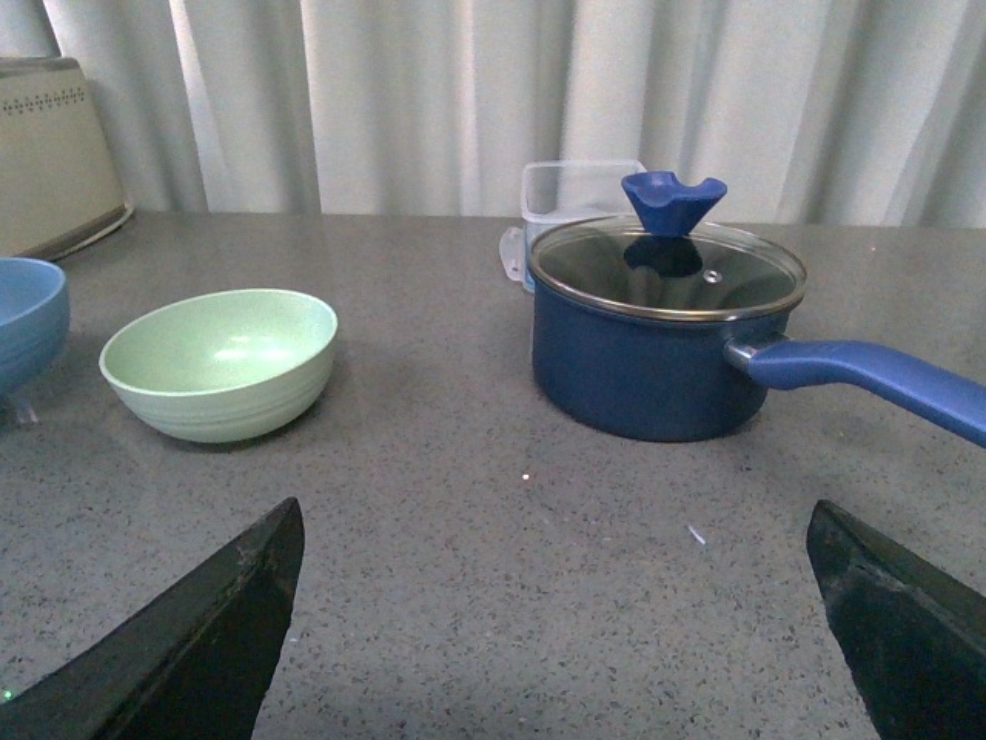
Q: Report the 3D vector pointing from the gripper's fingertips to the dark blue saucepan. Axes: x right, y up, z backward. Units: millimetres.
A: [84, 39, -231]
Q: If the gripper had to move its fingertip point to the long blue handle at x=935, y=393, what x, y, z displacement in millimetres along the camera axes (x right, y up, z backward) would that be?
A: [172, 16, -147]
